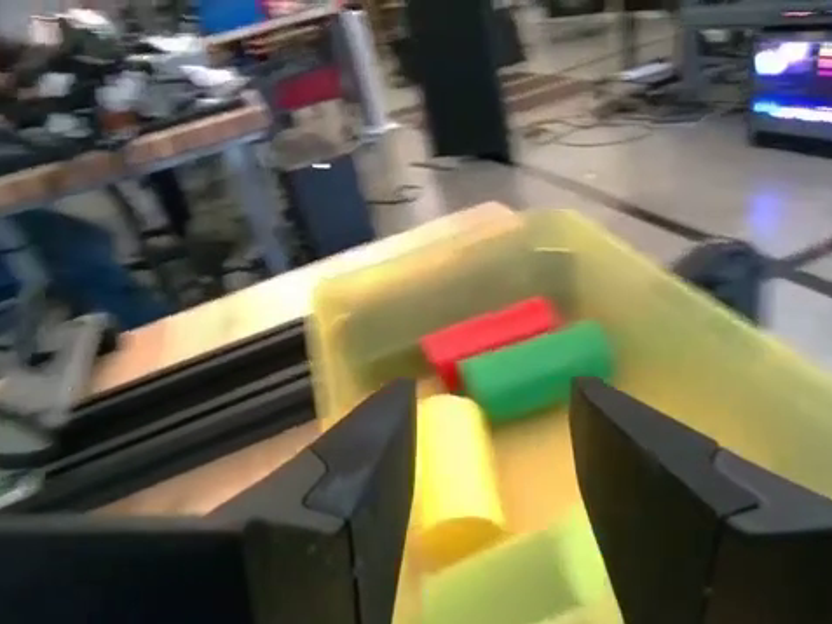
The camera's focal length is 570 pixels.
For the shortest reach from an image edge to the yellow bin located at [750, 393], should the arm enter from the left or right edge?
right
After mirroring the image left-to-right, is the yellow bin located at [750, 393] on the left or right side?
left
